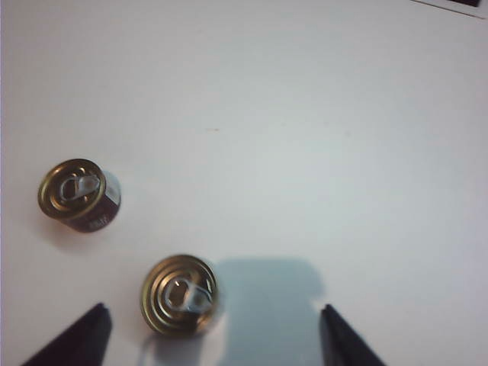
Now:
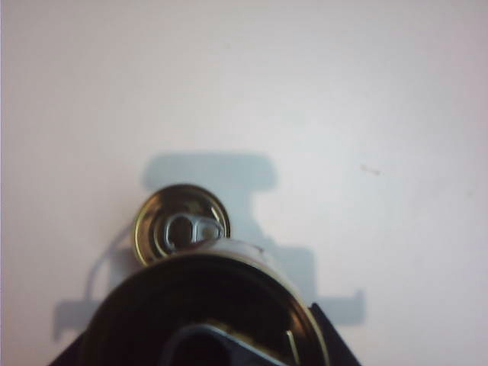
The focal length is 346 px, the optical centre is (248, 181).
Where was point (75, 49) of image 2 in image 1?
[8, 114]
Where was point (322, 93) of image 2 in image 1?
[176, 93]
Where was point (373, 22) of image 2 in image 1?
[204, 43]
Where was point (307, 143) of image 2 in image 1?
[171, 126]
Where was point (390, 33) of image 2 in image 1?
[216, 46]
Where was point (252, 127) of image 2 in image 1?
[132, 126]
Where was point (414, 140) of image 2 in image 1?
[244, 104]
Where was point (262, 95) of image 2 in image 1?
[136, 106]
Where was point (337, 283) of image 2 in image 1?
[205, 206]
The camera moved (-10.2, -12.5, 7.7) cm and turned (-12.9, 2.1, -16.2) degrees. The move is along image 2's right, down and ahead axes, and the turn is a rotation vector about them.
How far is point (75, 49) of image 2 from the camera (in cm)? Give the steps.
Match in image 1: (8, 114)
Lens distortion: small
With the camera's turn undone = (8, 114) rotated by (12.9, -2.1, 16.2) degrees = (8, -52)
Shift in y = -52 - 49 = -101 px
Pixels from centre = -52 - 181 = -233 px
Depth = (focal length × move down - pixels from centre × move ahead) / shift = (346 × (-12.5) - (-233) × 7.7) / (-101) = (-4325 - (-1794.1)) / (-101) = -2530.9 / (-101) = 25.1 cm
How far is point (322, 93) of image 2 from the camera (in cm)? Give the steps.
Match in image 1: (176, 93)
Lens distortion: small
With the camera's turn undone = (176, 93) rotated by (12.9, -2.1, 16.2) degrees = (197, -18)
Shift in x = 197 - 322 = -125 px
Pixels from centre = 197 - 248 = -51 px
Depth = (focal length × move right - pixels from centre × move ahead) / shift = (346 × (-10.2) - (-51) × 7.7) / (-125) = (-3529.2 - (-392.7)) / (-125) = -3136.5 / (-125) = 25.1 cm
